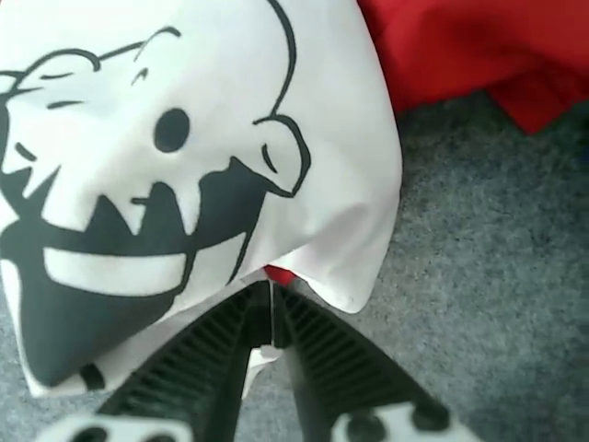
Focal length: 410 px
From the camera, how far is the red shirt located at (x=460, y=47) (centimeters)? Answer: Seen from the camera, the red shirt located at (x=460, y=47) lies at a depth of 14.4cm.
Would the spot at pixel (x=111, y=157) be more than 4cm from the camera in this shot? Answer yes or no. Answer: yes
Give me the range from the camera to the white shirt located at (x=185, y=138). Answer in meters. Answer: Looking through the camera, the white shirt located at (x=185, y=138) is about 0.105m away.
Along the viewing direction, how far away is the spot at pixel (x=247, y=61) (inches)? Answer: The spot at pixel (x=247, y=61) is at a depth of 4.3in.
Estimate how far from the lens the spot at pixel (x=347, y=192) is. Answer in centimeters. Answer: From the viewpoint of this photo, the spot at pixel (x=347, y=192) is 13.0cm away.
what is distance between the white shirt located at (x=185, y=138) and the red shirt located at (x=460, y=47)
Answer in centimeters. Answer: Measured in 3D, the distance from the white shirt located at (x=185, y=138) to the red shirt located at (x=460, y=47) is 10.1cm.
